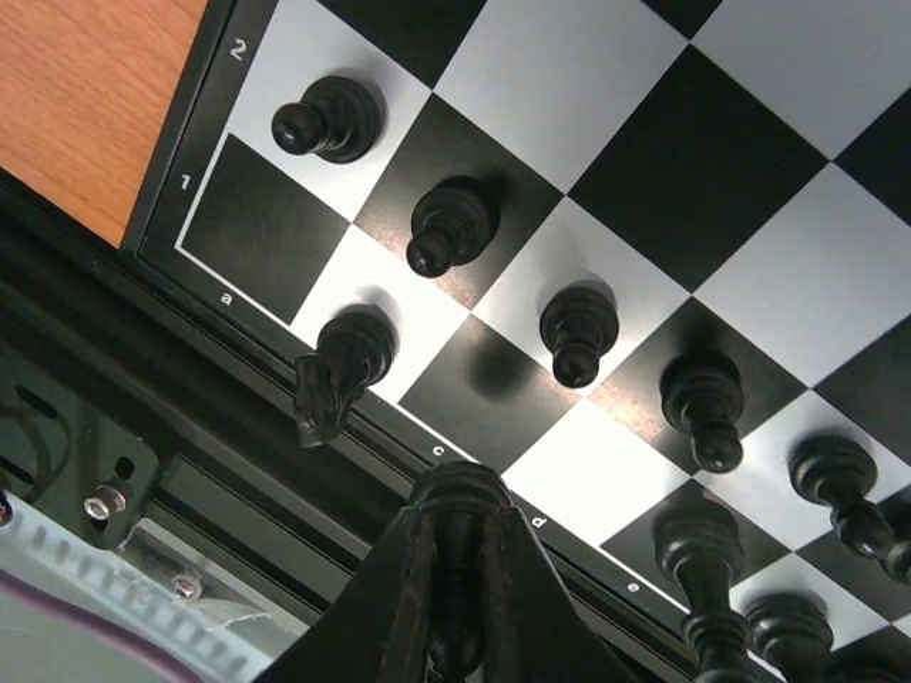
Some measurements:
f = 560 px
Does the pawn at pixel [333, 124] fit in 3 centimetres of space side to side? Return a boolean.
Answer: True
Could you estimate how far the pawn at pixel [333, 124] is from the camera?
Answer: 9.8 centimetres.
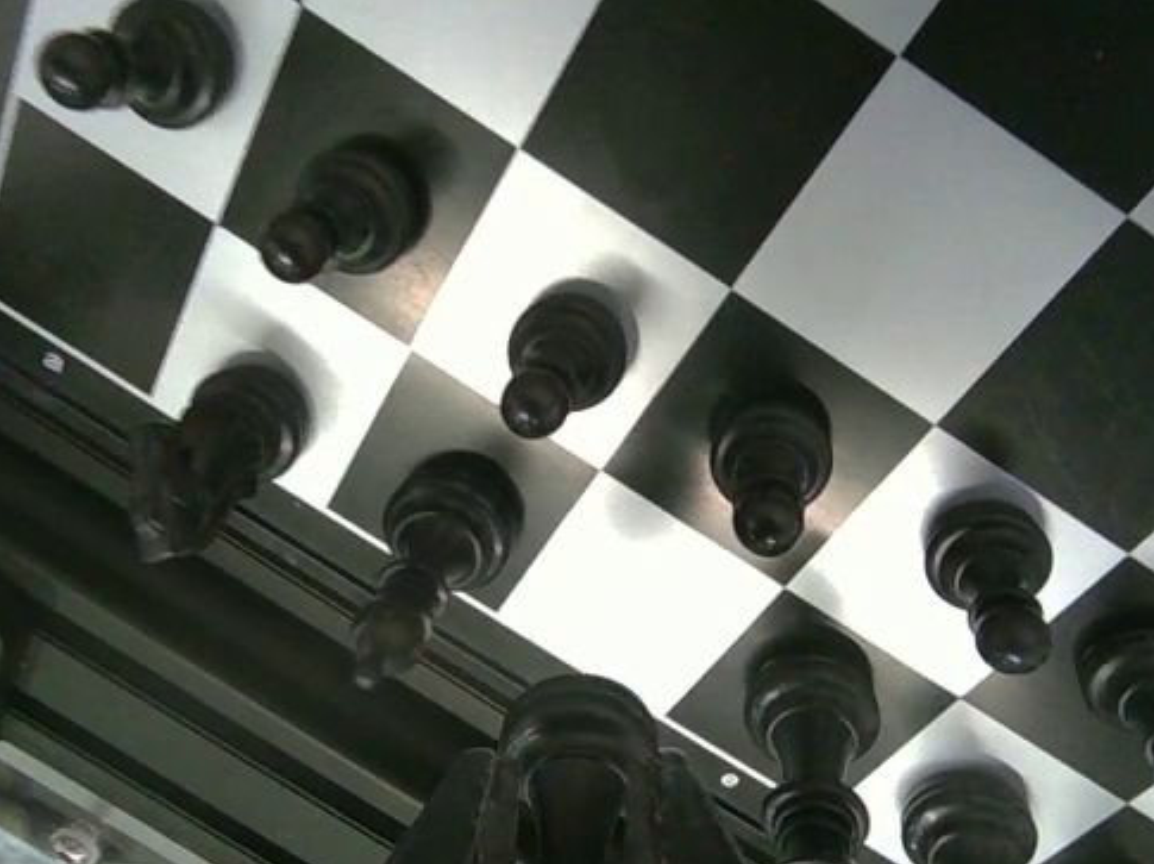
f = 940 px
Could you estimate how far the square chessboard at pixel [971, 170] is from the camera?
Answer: 10.5 centimetres.
